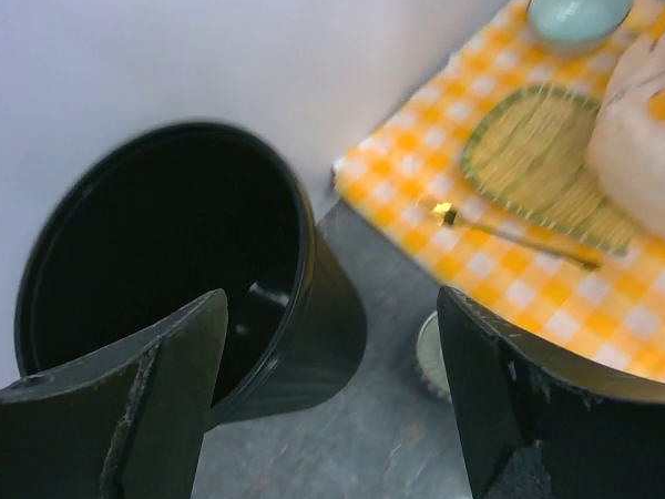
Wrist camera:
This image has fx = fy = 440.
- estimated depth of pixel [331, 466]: 475 mm
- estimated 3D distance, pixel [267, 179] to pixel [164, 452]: 274 mm
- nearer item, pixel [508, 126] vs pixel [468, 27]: pixel [508, 126]
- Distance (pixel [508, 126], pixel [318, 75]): 241 mm
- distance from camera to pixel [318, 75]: 474 mm
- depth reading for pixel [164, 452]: 97 mm
